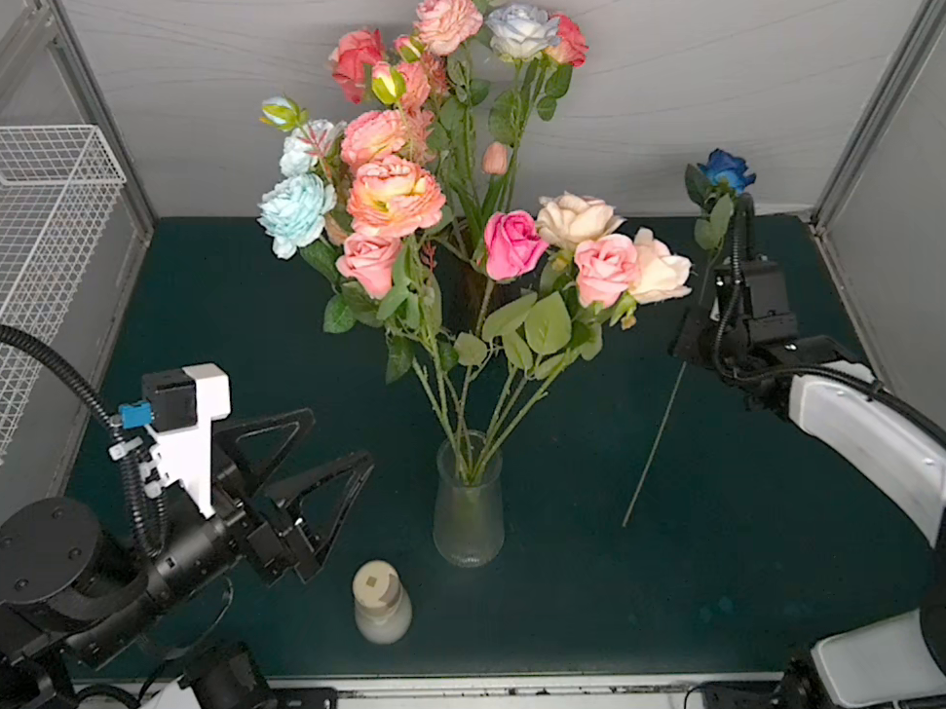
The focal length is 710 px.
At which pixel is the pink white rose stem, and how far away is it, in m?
(607, 265), 0.591 m
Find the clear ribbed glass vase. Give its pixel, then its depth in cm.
(468, 523), 82.5 cm
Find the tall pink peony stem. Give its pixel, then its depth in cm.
(449, 24), 76.0 cm
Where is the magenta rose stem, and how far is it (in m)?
(515, 243), 0.583 m
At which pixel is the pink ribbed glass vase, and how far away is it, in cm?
(455, 280), 67.8 cm
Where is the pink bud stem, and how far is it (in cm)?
(495, 161), 90.3 cm
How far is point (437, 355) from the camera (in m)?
0.663
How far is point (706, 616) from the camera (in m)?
0.827
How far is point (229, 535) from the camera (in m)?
0.509
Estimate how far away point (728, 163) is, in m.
0.953
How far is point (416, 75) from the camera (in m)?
0.799
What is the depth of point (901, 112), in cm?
108.8
